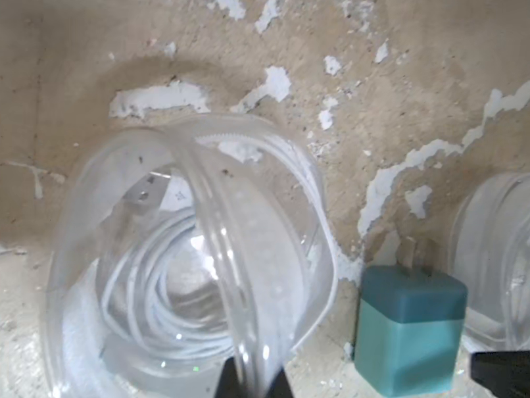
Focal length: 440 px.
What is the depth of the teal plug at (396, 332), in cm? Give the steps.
Actual size ~ 4.3 cm
Opposite edges: (358, 328), (460, 340)
Size in the image = sqrt((460 - 358)**2 + (340 - 328)**2) = 103 px
Depth = focal length * actual size / size in the image = 440 * 4.3 / 103 = 18.4 cm
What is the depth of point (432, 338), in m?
0.188
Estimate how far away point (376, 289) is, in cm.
19.4
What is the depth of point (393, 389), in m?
0.185
